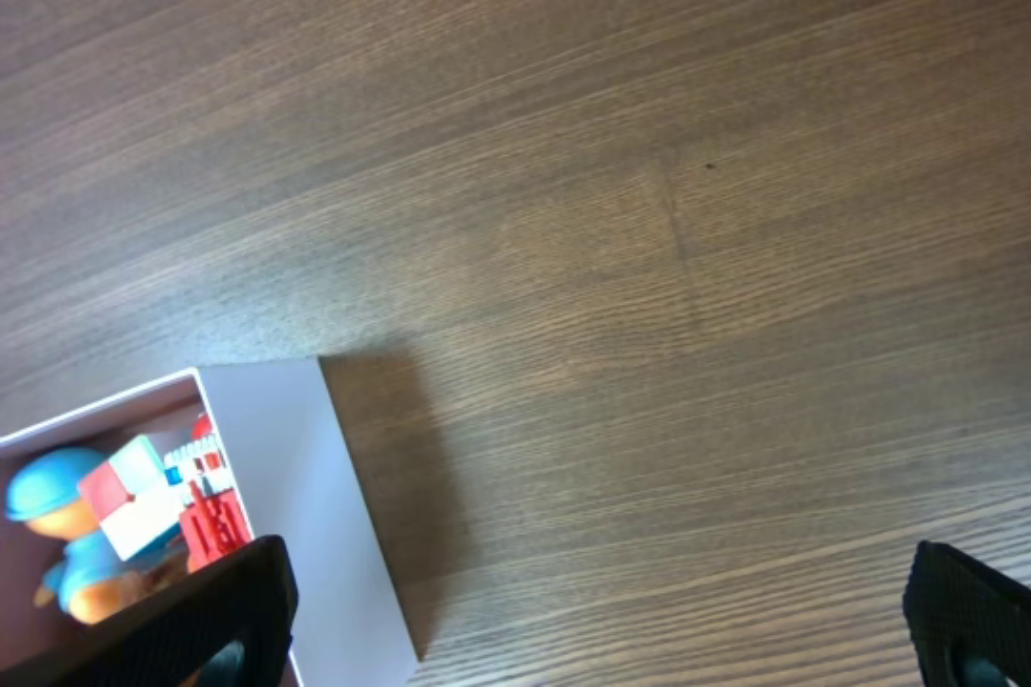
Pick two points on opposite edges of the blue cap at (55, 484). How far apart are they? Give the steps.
Physical span ~ 3.0 cm
Edge pixels: (41, 456), (65, 504)
Span in pixels = sqrt((65 - 41)**2 + (504 - 456)**2) = 54 px
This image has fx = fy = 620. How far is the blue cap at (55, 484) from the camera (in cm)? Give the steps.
Depth = focal length * physical span / span in pixels = 620 * 3.0 / 54 = 34.4 cm
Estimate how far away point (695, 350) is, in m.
0.330
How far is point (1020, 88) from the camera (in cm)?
30.6
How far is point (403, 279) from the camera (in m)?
0.350
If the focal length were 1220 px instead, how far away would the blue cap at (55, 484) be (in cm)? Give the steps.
Depth = focal length * physical span / span in pixels = 1220 * 3.0 / 54 = 67.8 cm
